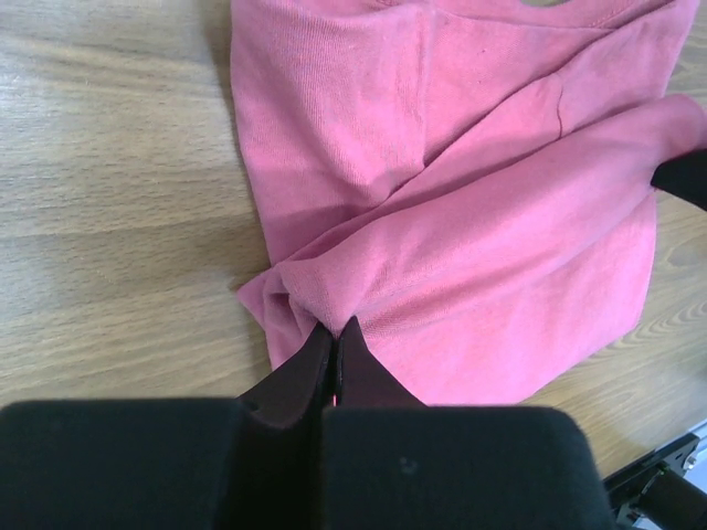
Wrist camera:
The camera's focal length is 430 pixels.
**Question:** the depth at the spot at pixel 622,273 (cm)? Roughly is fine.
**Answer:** 29 centimetres

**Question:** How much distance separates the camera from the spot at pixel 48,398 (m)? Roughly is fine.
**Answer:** 0.16 metres

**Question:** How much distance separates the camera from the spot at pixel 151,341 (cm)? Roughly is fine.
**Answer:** 17 centimetres

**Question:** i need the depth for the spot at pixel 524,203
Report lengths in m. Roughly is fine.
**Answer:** 0.20 metres

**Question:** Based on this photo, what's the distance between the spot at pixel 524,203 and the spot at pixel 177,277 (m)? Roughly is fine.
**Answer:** 0.16 metres

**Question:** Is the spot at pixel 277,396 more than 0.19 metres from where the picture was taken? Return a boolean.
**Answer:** false

